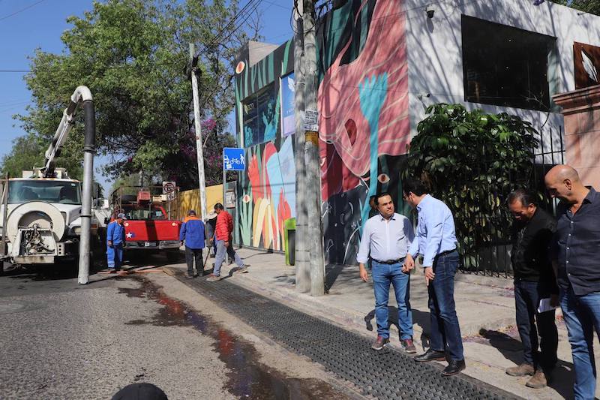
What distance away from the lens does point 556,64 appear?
41.8 feet

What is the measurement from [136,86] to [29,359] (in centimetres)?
1995

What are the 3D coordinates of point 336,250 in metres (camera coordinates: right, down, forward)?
(0.98, 1.36, 12.15)

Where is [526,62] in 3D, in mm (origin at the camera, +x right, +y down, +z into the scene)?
(6479, -3932, 12883)

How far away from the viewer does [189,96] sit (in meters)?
24.8

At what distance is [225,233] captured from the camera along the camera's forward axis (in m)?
10.8

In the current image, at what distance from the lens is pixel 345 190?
11.9 metres

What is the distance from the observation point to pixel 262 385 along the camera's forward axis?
13.6 ft

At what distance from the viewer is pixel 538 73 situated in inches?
508

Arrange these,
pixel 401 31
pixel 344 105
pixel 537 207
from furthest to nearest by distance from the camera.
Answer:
pixel 344 105
pixel 401 31
pixel 537 207

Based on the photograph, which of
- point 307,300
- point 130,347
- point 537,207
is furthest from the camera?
point 307,300

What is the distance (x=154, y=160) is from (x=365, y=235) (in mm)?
21562

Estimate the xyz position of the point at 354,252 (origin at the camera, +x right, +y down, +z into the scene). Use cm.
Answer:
(138, 133, 1138)

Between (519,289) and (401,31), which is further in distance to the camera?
(401,31)

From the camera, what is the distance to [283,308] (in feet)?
24.6

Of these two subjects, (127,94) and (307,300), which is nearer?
(307,300)

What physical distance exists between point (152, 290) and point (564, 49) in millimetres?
12772

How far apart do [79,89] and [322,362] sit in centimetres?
1057

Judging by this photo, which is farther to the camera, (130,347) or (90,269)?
(90,269)

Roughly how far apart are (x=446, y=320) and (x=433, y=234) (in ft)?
2.73

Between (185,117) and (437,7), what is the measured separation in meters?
18.2

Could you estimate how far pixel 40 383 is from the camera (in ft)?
13.9

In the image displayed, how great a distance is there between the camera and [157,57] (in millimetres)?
23750
